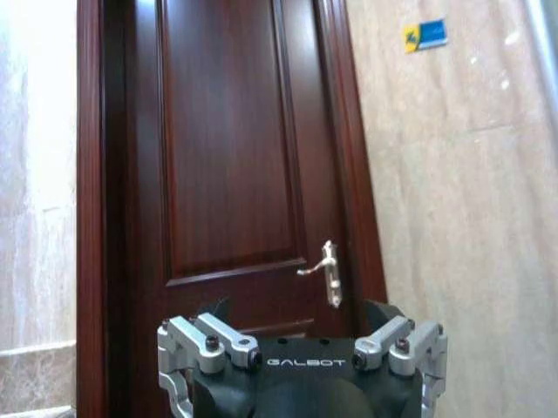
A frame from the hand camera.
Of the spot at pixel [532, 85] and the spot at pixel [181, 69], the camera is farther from the spot at pixel [181, 69].
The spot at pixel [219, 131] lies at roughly 96.8 cm from the camera.
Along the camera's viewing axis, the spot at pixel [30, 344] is 79.5 cm out.
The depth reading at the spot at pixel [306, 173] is 92.2 cm.
